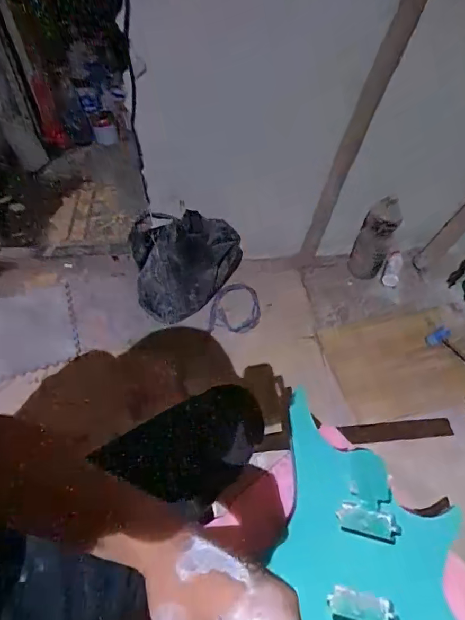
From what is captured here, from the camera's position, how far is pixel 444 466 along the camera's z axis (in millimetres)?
654

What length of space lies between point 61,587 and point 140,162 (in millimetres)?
1020

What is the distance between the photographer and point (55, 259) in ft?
4.515

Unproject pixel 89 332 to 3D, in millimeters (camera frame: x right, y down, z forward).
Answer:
(-432, 68, 1265)

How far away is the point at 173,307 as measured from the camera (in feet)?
4.124

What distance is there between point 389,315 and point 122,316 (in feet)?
2.727

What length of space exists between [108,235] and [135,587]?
3.747 feet

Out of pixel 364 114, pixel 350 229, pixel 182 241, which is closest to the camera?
pixel 364 114

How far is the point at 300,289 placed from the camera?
1.324 meters

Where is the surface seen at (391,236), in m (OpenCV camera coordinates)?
(0.499, -0.233, 1.317)

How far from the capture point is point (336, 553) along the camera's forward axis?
0.553 meters

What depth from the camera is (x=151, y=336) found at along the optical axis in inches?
48.12

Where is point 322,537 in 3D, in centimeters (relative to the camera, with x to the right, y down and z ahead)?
(12.1, 30.6, 56.3)

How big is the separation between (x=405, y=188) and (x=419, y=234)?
0.210 m

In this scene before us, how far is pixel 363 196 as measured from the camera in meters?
1.275

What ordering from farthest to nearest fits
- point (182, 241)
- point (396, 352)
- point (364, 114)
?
point (396, 352), point (182, 241), point (364, 114)

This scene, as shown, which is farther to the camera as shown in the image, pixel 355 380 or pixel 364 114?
pixel 355 380

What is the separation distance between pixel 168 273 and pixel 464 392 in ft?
2.898

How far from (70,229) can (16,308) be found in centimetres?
38.9

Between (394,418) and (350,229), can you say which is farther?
(350,229)

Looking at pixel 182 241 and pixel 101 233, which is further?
pixel 101 233

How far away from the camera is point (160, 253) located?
117.4 cm

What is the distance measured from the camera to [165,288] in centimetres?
123.0
